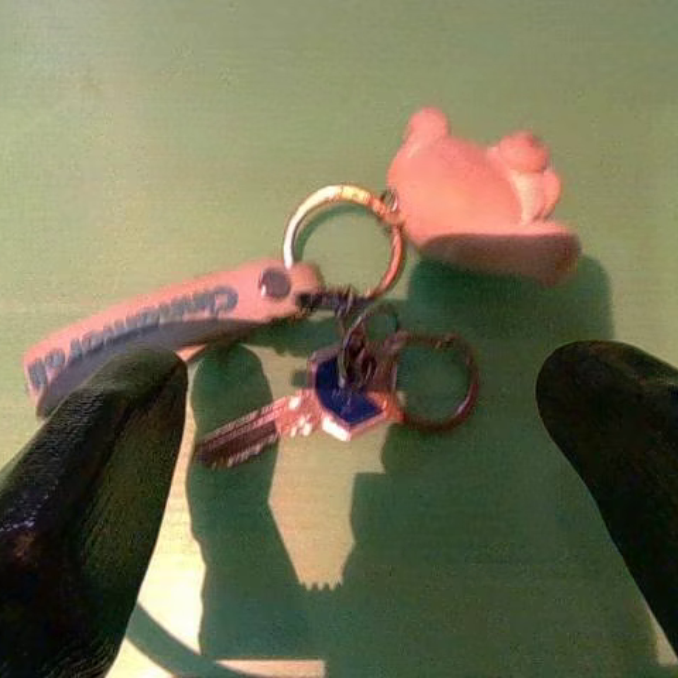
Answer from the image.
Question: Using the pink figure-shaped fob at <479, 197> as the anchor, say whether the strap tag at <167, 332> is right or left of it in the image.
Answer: left

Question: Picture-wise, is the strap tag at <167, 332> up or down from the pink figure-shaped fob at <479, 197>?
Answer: down

